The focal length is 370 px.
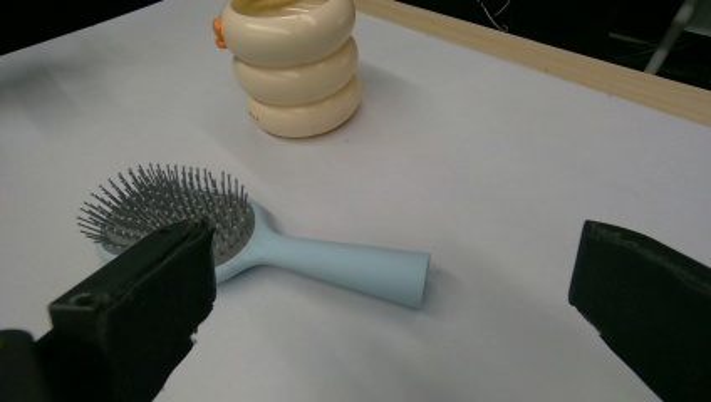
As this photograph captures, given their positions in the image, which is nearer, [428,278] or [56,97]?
[428,278]

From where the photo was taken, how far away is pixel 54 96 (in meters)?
0.394

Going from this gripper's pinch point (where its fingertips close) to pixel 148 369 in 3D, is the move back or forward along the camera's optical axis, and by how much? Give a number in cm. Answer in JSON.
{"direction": "back", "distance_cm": 4.8}

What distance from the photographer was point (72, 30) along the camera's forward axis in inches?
22.52

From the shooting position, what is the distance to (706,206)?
0.771 ft

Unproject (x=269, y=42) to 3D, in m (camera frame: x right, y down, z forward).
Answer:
(-0.058, -0.108, 0.246)

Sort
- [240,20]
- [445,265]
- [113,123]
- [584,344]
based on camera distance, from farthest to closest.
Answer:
[113,123], [240,20], [445,265], [584,344]

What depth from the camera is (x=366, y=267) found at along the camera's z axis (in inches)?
7.90

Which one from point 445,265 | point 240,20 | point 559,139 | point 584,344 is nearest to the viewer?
point 584,344

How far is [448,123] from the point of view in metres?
0.313

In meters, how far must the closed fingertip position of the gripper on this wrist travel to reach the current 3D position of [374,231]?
0.132

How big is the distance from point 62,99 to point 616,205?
523 millimetres

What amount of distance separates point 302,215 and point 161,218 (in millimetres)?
90

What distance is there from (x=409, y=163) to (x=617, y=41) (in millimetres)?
1739

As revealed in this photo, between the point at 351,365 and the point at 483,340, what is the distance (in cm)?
7.1

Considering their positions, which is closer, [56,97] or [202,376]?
[202,376]

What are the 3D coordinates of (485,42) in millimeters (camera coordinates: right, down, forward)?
(158, -192, 434)

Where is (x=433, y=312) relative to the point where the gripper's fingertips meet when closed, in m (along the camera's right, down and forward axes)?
(0.036, 0.054, 0.092)

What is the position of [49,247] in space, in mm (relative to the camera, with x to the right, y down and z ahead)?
(-218, 32, 259)

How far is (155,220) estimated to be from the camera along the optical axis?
0.228m

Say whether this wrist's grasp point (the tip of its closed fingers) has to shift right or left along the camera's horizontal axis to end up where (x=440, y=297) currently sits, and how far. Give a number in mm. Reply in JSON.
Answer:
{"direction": "right", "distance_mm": 41}

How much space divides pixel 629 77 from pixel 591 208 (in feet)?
0.710

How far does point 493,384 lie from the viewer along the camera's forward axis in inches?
7.01

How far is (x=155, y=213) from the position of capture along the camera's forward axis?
0.231m

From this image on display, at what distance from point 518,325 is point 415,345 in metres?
0.057

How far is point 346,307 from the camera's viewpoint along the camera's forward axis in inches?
8.32
